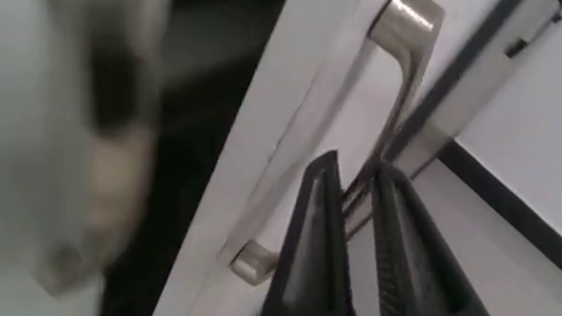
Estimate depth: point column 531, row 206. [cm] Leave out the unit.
88.5
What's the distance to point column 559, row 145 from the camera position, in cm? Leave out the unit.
85.6
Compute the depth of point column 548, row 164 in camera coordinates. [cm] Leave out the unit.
86.7
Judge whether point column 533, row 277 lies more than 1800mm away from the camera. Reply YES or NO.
NO
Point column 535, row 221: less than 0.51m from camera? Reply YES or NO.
NO
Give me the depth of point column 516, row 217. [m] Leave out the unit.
0.897
